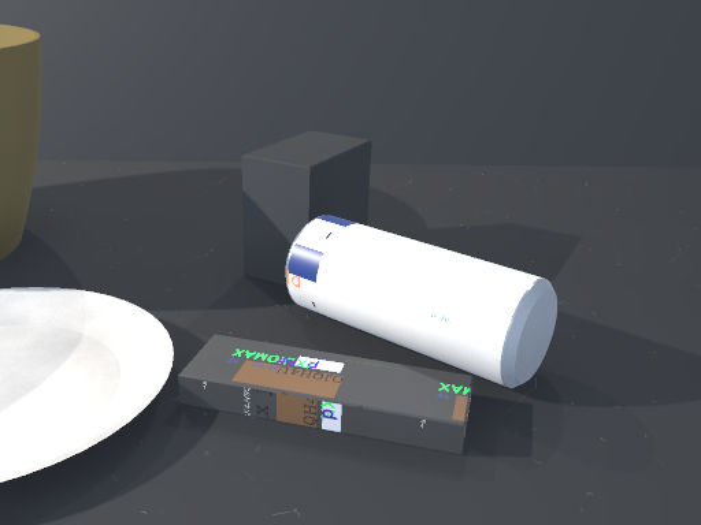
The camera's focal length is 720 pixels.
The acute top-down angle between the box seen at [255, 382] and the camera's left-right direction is 14°.
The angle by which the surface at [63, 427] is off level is 0°.
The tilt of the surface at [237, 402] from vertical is 0°.
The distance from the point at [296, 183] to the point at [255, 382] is 13.6 cm.
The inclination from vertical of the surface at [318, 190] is 0°.
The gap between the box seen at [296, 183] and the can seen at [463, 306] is 1.0 cm.
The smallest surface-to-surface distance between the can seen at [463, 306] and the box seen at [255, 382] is 0.8 cm.
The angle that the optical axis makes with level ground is 23°.
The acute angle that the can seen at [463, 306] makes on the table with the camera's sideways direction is 37°.
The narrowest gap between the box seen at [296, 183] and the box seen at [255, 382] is 8.8 cm.
